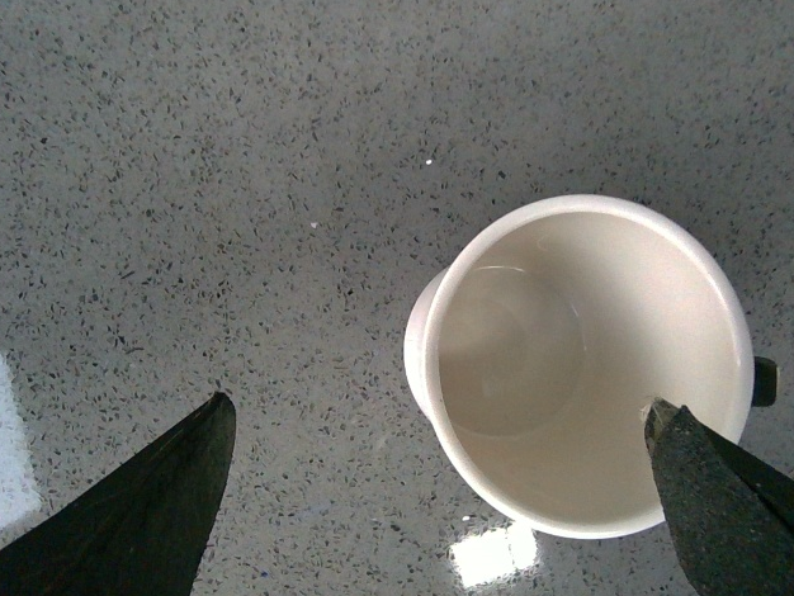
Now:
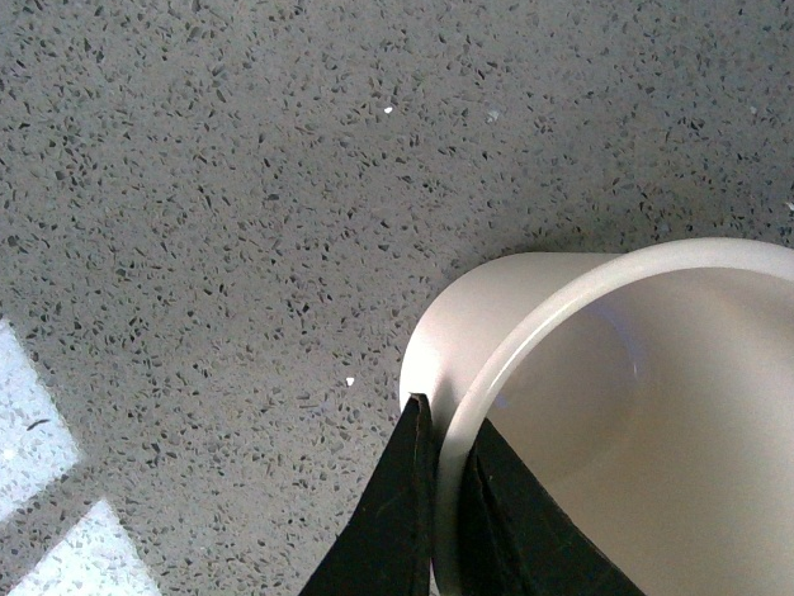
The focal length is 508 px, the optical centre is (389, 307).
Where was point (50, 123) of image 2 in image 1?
[195, 138]
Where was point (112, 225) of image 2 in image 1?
[223, 211]
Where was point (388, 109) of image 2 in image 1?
[429, 161]
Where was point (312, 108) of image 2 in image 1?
[376, 153]
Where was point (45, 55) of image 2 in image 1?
[202, 95]
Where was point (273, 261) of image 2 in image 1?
[332, 254]
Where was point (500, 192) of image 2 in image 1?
hidden
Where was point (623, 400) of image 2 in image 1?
[580, 392]
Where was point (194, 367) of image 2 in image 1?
[262, 322]
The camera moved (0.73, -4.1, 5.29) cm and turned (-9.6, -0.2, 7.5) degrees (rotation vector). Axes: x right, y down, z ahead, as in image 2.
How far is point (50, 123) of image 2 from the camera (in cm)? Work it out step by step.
In image 1: (195, 138)
Lens distortion: small
Corrected for the turn = (195, 138) rotated by (9.6, 0.2, -7.5) degrees = (156, 67)
Parallax in x = 156 - 50 = 106 px
Pixels from centre = 156 - 389 = -233 px
Depth = (focal length * move right - pixels from centre * move ahead) / parallax = (508 * 0.73 - (-233) * 5.29) / 106 = (370.84 - (-1232.57)) / 106 = 1603.41 / 106 = 15.1 cm
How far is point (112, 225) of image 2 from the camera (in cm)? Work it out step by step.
In image 1: (223, 211)
Lens distortion: small
Corrected for the turn = (223, 211) rotated by (9.6, 0.2, -7.5) degrees = (200, 143)
Parallax in x = 200 - 112 = 88 px
Pixels from centre = 200 - 389 = -189 px
Depth = (focal length * move right - pixels from centre * move ahead) / parallax = (508 * 0.73 - (-189) * 5.29) / 88 = (370.84 - (-999.81)) / 88 = 1370.65 / 88 = 15.6 cm
